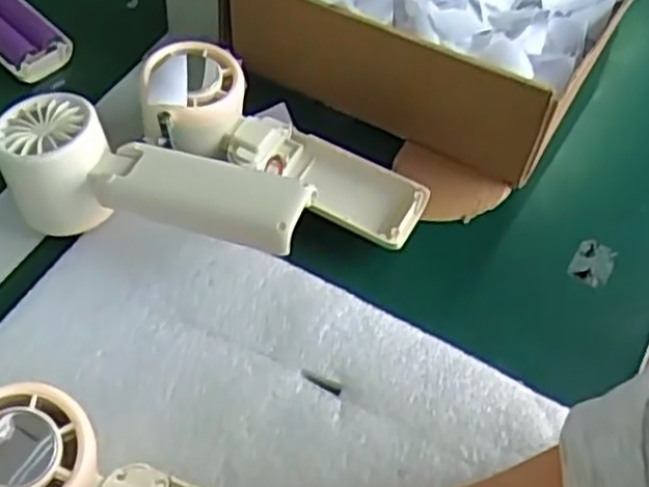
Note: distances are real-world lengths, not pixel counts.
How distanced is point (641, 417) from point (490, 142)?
8.30 inches

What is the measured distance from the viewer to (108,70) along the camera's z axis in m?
0.626

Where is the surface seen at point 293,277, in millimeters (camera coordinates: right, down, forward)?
(-16, 17, 397)

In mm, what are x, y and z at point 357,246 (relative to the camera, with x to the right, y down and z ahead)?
(17, 2, 416)

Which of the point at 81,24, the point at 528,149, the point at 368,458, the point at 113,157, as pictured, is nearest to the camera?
the point at 368,458

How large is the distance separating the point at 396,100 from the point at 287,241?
13.9 cm

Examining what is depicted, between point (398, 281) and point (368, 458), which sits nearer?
point (368, 458)

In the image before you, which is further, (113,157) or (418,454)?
(113,157)

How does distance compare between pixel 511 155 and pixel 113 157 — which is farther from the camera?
pixel 511 155

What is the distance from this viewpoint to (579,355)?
15.84 inches

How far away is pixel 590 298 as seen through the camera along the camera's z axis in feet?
1.405

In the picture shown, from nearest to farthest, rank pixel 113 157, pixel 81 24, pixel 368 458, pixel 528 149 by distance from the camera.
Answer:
pixel 368 458 → pixel 113 157 → pixel 528 149 → pixel 81 24

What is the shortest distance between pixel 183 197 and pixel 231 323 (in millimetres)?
66

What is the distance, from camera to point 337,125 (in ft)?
1.602

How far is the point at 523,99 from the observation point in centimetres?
40.9

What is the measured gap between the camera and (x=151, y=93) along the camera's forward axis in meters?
0.403

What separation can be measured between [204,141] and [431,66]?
126mm

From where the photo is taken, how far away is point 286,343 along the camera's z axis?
1.239 ft

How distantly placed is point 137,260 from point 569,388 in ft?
0.725

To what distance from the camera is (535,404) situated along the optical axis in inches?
14.89

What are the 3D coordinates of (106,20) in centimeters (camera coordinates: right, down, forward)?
(-15.8, -16.2, 56.8)

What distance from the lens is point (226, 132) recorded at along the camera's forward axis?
1.394 ft

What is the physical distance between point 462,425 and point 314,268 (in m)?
0.104
